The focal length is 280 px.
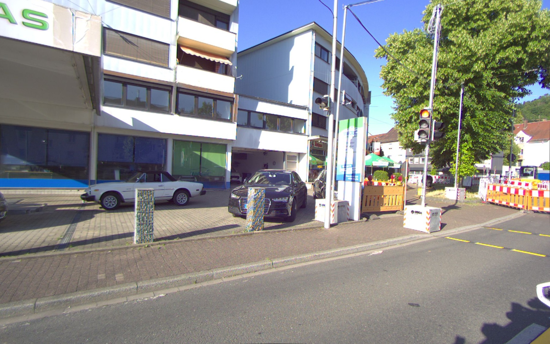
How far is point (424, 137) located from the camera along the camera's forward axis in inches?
312

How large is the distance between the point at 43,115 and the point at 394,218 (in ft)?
50.2

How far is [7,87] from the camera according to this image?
33.7ft

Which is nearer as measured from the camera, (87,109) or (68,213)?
(68,213)

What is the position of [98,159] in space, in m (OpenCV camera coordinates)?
(-9.19, -0.71, 14.50)

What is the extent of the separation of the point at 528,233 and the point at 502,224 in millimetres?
1457

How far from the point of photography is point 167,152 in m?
16.3

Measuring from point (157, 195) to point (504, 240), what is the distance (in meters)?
10.2

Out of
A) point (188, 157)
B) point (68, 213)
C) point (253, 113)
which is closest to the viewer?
point (68, 213)

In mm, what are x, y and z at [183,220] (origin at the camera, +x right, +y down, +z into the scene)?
(-2459, 1178, 7392)

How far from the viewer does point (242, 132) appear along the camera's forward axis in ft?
61.4

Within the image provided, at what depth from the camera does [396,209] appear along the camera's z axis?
1073cm

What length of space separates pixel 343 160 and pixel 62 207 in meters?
9.08

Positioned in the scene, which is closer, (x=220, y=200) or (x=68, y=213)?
(x=68, y=213)

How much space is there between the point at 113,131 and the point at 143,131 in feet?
4.61

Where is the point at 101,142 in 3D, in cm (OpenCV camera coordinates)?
(-909, -155, 1458)

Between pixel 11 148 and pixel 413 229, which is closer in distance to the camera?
pixel 413 229

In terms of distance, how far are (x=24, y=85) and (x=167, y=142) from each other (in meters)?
6.88

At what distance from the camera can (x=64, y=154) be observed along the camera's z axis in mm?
13845

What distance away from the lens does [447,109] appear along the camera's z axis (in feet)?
51.0

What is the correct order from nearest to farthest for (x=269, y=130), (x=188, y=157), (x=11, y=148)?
(x=11, y=148)
(x=188, y=157)
(x=269, y=130)

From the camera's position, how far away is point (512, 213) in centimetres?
1176

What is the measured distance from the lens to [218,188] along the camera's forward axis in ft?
56.9
